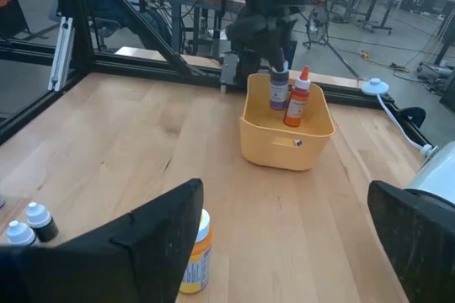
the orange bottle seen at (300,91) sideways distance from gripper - Right: 0.058 m
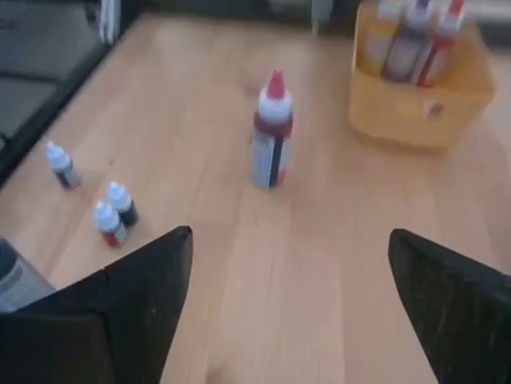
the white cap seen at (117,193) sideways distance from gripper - Left: 0.123 m
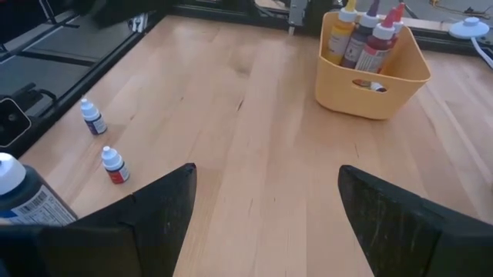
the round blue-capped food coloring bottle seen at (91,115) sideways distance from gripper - Left: 0.190 m
